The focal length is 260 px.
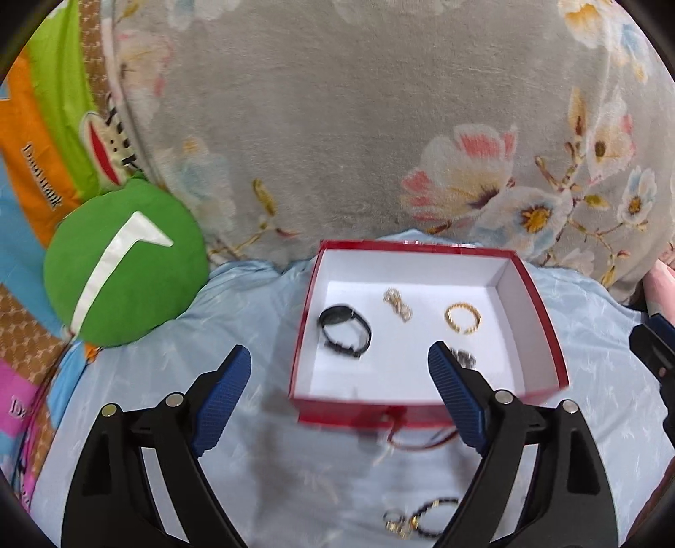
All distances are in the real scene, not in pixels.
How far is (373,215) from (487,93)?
0.264 metres

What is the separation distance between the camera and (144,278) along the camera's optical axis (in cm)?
36.5

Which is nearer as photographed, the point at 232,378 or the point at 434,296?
the point at 232,378

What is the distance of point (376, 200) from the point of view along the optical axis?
1.287ft

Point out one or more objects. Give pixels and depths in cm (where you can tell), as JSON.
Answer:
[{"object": "small pearly chain", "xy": [397, 303]}, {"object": "pale blue cloth", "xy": [274, 476], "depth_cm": 21.8}, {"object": "black wristband", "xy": [345, 331], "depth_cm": 37.6}, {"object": "gold open bangle", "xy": [463, 318]}, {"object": "dark beaded bracelet", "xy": [434, 516]}, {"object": "little gold trinket", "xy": [395, 522]}]

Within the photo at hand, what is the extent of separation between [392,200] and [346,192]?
73mm

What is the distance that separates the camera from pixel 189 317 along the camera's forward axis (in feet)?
1.349

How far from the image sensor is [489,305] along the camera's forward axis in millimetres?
391

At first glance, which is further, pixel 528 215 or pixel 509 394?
pixel 528 215

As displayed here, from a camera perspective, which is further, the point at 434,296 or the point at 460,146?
the point at 434,296

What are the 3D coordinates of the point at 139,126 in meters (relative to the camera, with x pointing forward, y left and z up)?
(0.298, 0.347, 0.258)

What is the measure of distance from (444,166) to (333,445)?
39.4cm

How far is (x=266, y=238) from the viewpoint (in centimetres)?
46.1

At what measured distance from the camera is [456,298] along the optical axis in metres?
0.406

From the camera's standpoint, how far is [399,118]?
285 millimetres

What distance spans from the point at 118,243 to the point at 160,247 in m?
0.083

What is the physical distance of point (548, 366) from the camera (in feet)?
0.786

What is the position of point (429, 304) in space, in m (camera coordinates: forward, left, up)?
(0.401, -0.150, -0.050)
